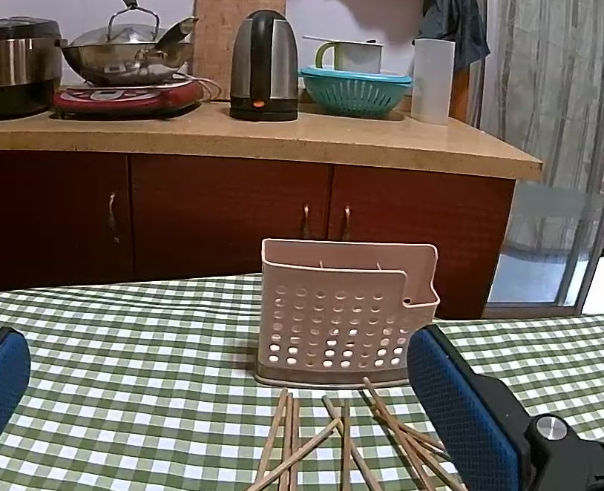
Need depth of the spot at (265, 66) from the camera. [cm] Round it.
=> 87
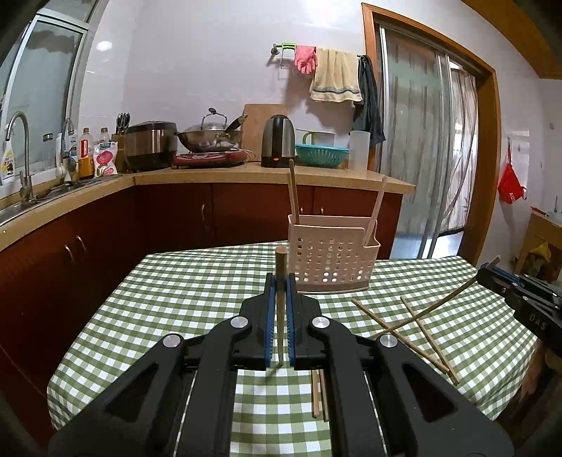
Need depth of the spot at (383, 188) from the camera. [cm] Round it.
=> 43
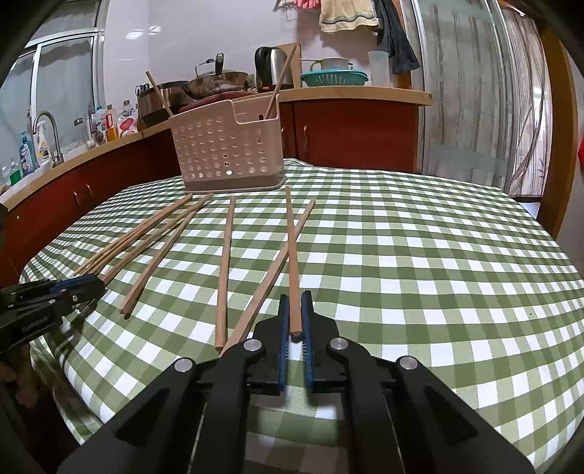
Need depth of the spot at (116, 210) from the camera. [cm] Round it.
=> 37
